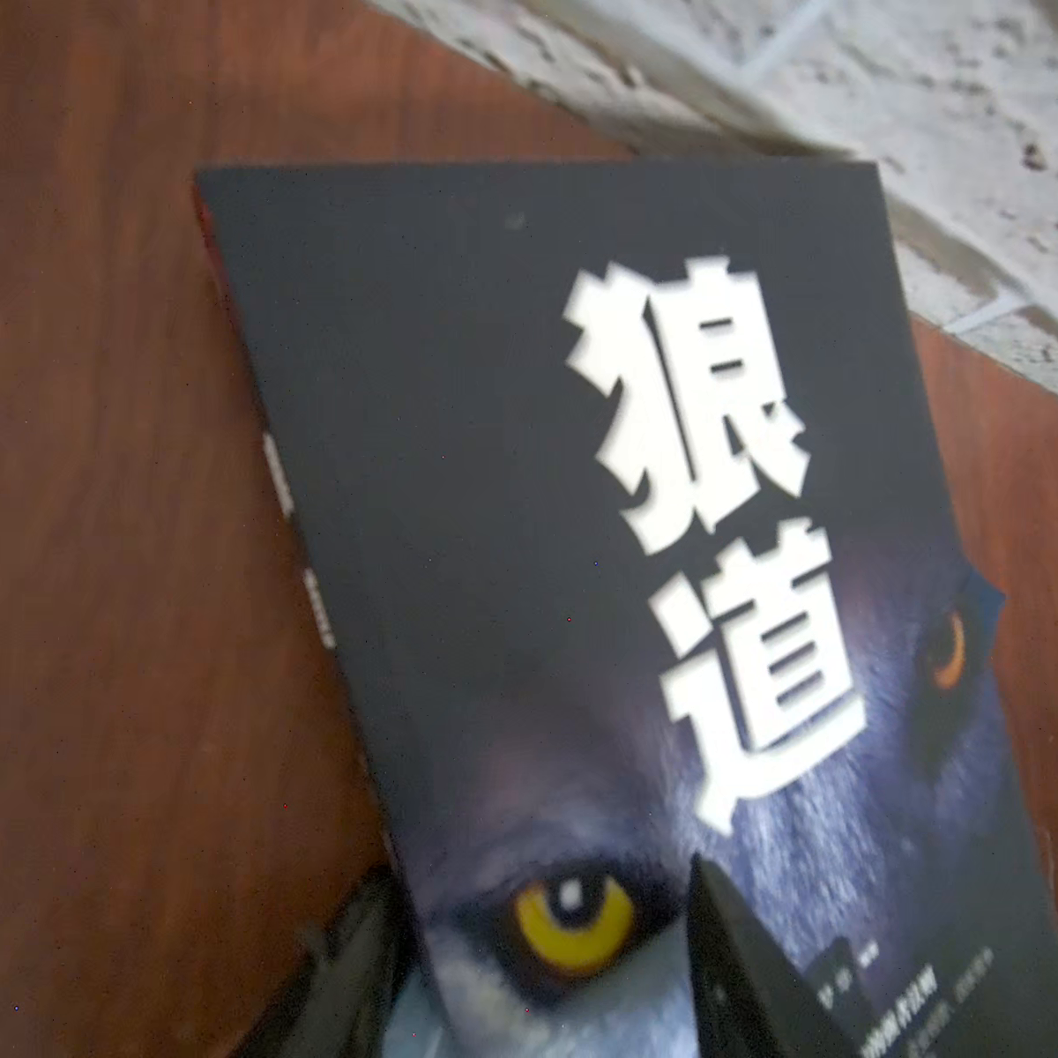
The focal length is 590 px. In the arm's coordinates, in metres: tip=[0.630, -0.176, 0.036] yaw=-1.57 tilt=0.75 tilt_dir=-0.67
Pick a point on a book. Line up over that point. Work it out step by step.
Book: pixel (658, 607)
Where the gripper would land: (550, 876)
Offset right in the picture ≈ 0.016 m
Offset up in the picture ≈ 0.040 m
Picture right, in the arm's axes = (cos(yaw), sin(yaw)) = (cos(-1.57), sin(-1.57)) = (0.001, -1.000)
Picture up, in the arm's axes = (-sin(yaw), cos(yaw)) = (1.000, 0.001)
Move = offset right · picture right + offset up · picture up = 0.016 · (0.001, -1.000) + 0.040 · (1.000, 0.001) = (0.040, -0.016) m
New position = tip + move = (0.630, -0.176) + (0.040, -0.016) = (0.670, -0.192) m
Length of the move = √(0.040² + (-0.016)²) = 0.043 m
Lined up before moving (within 0.02 m)? 0.043 ≥ 0.02, so no
